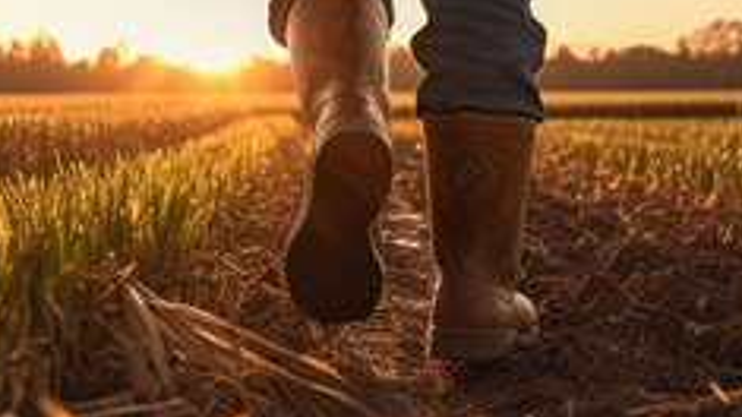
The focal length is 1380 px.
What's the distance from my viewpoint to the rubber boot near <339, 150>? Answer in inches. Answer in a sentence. The rubber boot near <339, 150> sits 61.8 inches from the camera.
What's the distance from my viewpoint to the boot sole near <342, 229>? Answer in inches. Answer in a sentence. The boot sole near <342, 229> sits 62.6 inches from the camera.
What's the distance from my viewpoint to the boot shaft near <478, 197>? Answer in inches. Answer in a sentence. The boot shaft near <478, 197> sits 65.5 inches from the camera.
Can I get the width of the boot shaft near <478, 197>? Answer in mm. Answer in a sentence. The boot shaft near <478, 197> measures 114 millimeters across.
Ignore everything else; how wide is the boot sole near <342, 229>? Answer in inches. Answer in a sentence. The width across the boot sole near <342, 229> works out to 3.5 inches.
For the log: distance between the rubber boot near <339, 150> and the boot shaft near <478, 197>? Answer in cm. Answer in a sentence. A straight line from the rubber boot near <339, 150> to the boot shaft near <478, 197> would be 19.6 centimeters long.
